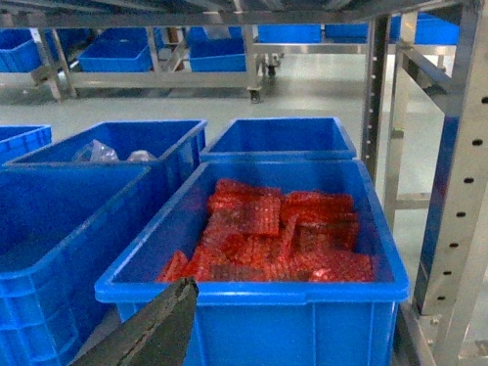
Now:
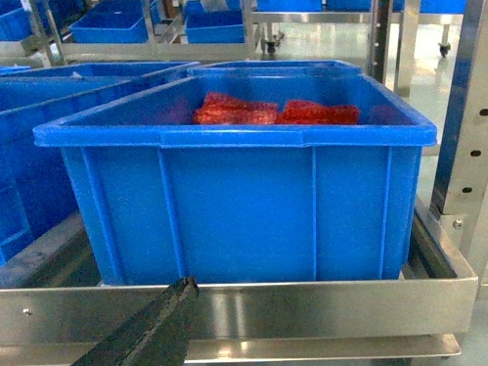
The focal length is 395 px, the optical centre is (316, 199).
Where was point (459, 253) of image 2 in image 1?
[432, 361]
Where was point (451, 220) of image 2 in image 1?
[428, 319]
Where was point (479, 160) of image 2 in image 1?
[450, 277]
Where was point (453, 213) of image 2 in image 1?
[430, 314]
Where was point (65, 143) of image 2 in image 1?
[119, 300]
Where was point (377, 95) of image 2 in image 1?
[368, 206]
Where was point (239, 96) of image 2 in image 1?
[246, 181]
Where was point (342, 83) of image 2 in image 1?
[339, 167]
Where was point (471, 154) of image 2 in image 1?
[444, 272]
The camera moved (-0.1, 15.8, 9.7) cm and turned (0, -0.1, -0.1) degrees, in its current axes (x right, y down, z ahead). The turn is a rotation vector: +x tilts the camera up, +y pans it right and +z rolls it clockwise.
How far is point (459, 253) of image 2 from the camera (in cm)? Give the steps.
Match in image 1: (432, 361)
Lens distortion: small
Without the rotation = (432, 361) rotated by (0, 0.1, 0.1) degrees = (432, 361)
Disparity in y = 361 - 253 = 108 px
Pixels from centre = 361 - 199 = 162 px
Depth = (focal length · move down - pixels from centre · move ahead) / disparity = (395 · 15.8 - 162 · 9.7) / 108 = (6241 - 1571.4) / 108 = 4669.6 / 108 = 43.2 cm
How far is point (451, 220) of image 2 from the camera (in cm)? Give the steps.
Match in image 1: (428, 319)
Lens distortion: small
Without the rotation = (428, 319) rotated by (0, 0.1, 0.1) degrees = (429, 319)
Disparity in y = 319 - 220 = 99 px
Pixels from centre = 319 - 199 = 120 px
Depth = (focal length · move down - pixels from centre · move ahead) / disparity = (395 · 15.8 - 120 · 9.7) / 99 = (6241 - 1164) / 99 = 5077 / 99 = 51.3 cm
